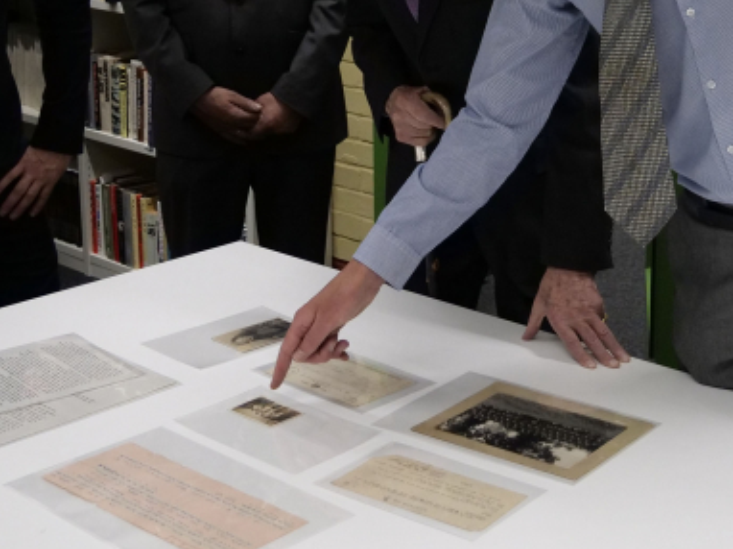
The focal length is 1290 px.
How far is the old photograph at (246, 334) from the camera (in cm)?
181.8
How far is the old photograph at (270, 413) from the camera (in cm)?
157.1
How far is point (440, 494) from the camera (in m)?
1.36
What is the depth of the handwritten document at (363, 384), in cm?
166.3
